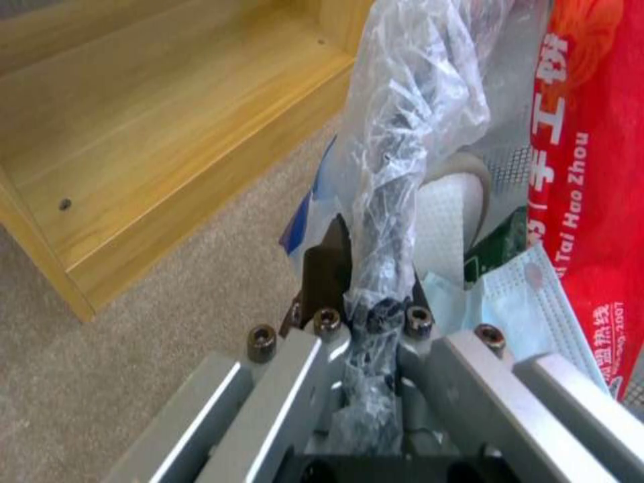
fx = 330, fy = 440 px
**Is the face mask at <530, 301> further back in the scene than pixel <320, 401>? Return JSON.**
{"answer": true}

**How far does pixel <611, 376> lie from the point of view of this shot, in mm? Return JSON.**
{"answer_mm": 170}

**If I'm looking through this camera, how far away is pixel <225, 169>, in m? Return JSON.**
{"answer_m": 0.527}

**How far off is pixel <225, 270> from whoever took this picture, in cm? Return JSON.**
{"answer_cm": 52.3}

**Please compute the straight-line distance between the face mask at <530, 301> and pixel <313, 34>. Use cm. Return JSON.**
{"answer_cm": 67.2}

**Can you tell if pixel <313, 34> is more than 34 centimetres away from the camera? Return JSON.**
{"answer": true}

